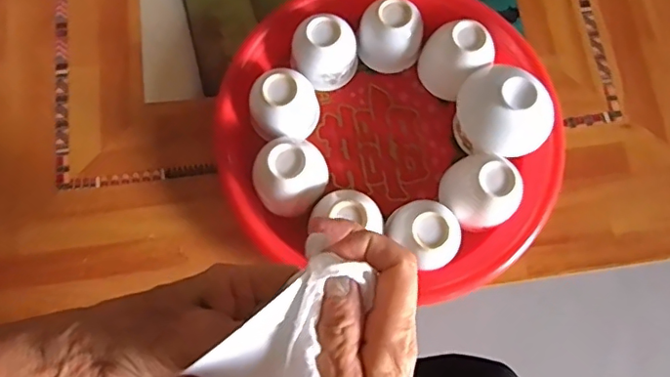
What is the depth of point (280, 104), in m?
0.396
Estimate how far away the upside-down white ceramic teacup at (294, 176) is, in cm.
40.1
